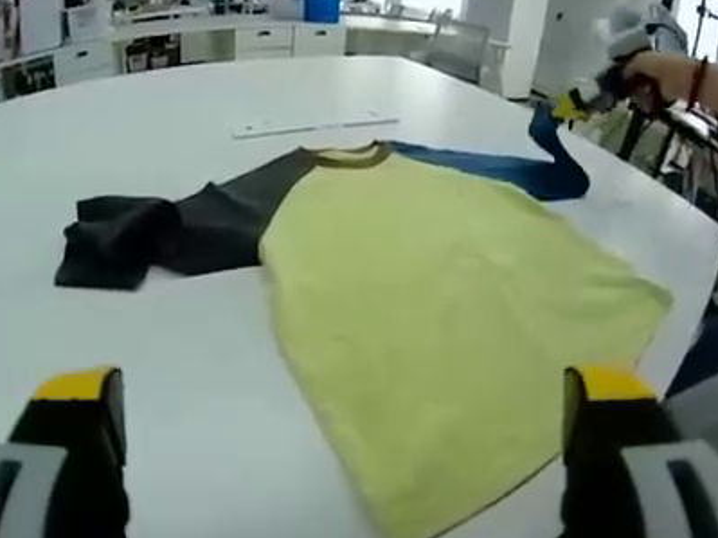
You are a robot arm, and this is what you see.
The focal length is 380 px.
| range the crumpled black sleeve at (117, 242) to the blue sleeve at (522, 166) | 0.546 m |
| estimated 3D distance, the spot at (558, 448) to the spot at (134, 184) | 0.485 m |
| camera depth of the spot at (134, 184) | 0.386 m |
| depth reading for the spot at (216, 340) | 0.248 m |
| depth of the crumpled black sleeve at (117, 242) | 0.263 m |
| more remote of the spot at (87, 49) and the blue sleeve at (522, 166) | The spot at (87, 49) |
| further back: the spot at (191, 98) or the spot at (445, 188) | The spot at (191, 98) |
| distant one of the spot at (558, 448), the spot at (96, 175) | The spot at (96, 175) |
